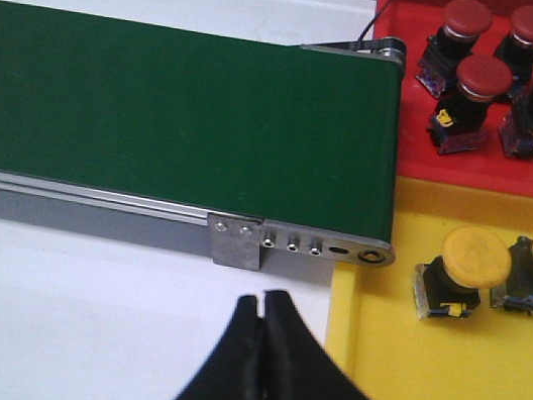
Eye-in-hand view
How far does the yellow button @ <476, 258> sit from the red tray @ <418, 18>? In metres, please. -> Approximately 0.307 m
Would you mind estimating how wide the yellow button @ <476, 258> is? In metres, please. -> Approximately 0.036 m
Quick one: depth of the yellow tray @ <492, 380>? In metres, please. -> Approximately 0.317 m
In this picture, how far from the camera is the yellow button @ <476, 258>? In metres, please. -> Approximately 0.277 m
